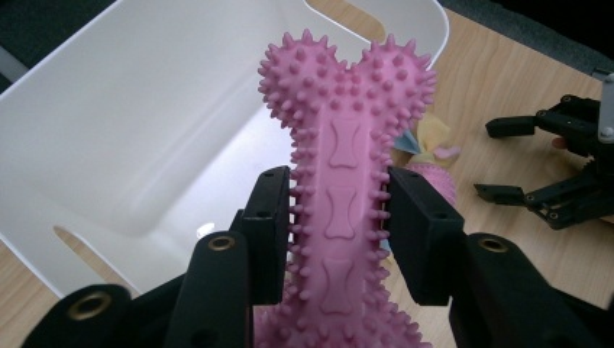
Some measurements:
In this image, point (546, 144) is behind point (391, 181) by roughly 23.5 centimetres.
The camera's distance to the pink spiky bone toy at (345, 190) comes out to 9.1 centimetres.
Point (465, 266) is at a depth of 6.7 centimetres.
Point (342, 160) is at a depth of 9.2 centimetres.
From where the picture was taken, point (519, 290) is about 5.4 centimetres away.
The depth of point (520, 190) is 26.9 centimetres.
